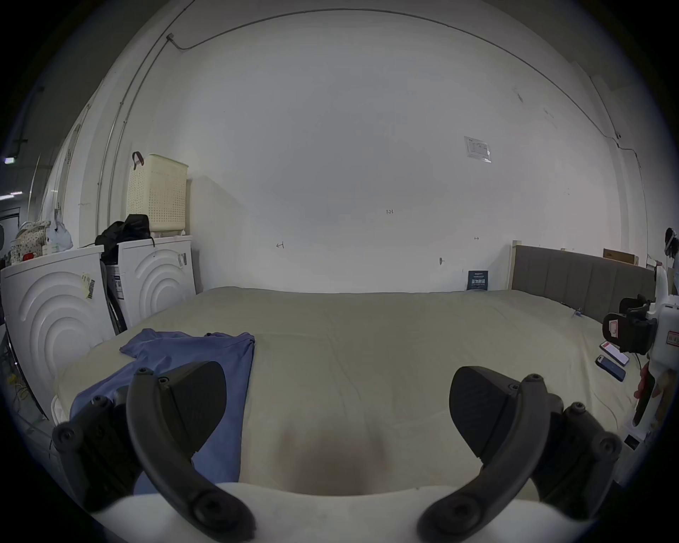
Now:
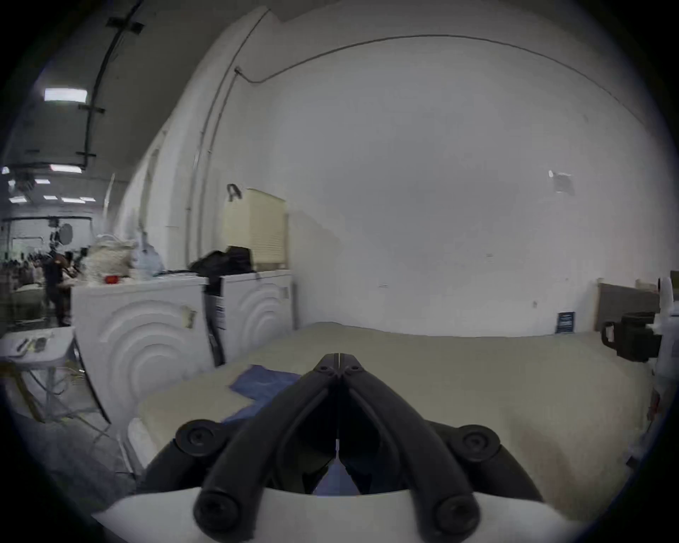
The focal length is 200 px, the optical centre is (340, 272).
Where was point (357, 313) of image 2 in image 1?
[256, 275]
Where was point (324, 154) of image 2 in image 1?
[230, 117]
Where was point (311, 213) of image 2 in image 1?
[211, 177]
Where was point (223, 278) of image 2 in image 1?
[119, 245]
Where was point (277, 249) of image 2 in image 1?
[178, 215]
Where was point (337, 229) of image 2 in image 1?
[234, 191]
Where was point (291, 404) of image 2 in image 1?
on the gripper
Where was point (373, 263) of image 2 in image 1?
[268, 222]
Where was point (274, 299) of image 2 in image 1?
[172, 266]
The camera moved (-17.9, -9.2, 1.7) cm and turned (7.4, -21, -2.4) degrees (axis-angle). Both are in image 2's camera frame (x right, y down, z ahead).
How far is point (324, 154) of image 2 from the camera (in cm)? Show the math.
Same point in image 1: (230, 117)
Lens distortion: too large to triangulate
Depth by eye ~ 128.3 cm
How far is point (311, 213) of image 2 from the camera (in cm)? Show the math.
Same point in image 1: (211, 177)
Lens distortion: too large to triangulate
Depth by eye ~ 134.6 cm
